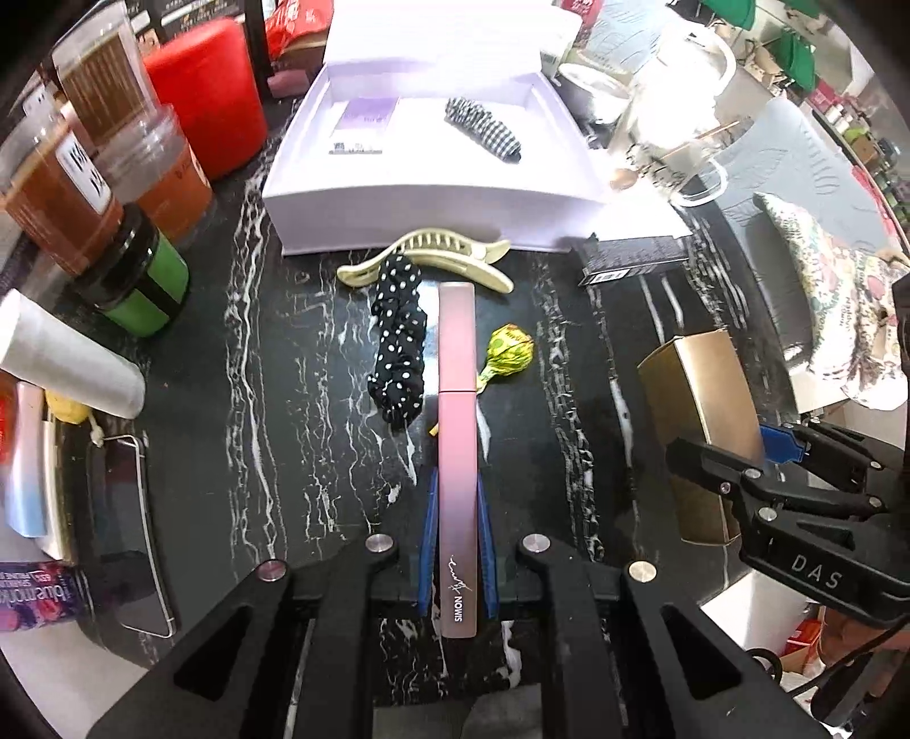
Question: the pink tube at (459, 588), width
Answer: approximately 0.012 metres

